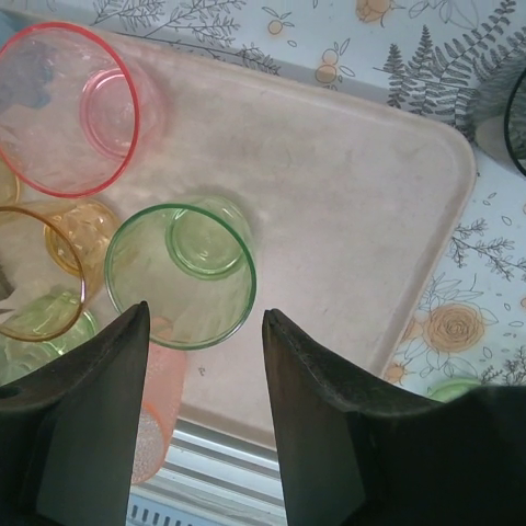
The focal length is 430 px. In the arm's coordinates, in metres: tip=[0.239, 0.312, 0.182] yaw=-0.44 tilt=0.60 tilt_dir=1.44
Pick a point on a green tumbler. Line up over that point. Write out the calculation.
Green tumbler: pixel (181, 274)
Going straight down, the gripper lands at: (240, 252)
Gap right in the image ≈ -0.057 m
Gap up in the image ≈ -0.044 m
Image right, in the arm's axes = (cos(yaw), sin(yaw)) = (cos(-0.44), sin(-0.44)) = (0.905, -0.426)
Image up, in the arm's axes = (-sin(yaw), cos(yaw)) = (0.426, 0.905)
Move = gap right · image right + gap up · image up = -0.057 · (0.905, -0.426) + (-0.044) · (0.426, 0.905) = (-0.070, -0.016) m
Target = tip + move = (0.239, 0.312) + (-0.070, -0.016) = (0.169, 0.296) m
Distance to move = √((-0.070)² + (-0.016)²) = 0.072 m
Lined up before moving (within 0.02 m)? 0.072 ≥ 0.02, so no
